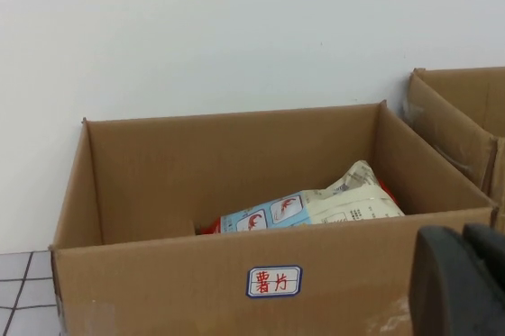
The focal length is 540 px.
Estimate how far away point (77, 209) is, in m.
0.422
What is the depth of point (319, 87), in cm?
56.8
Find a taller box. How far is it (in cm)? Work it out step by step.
Pixel: (134, 273)
Opposite edges: (58, 222), (490, 219)
Size in the image = √((490 − 58)² + (222 − 219)²) = 432 px
True size ≈ 30.3 cm
Distance from the camera = focal length × true size / size in the image = 540 × 30.3 / 432 = 37.9 cm
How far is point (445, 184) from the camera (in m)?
0.451
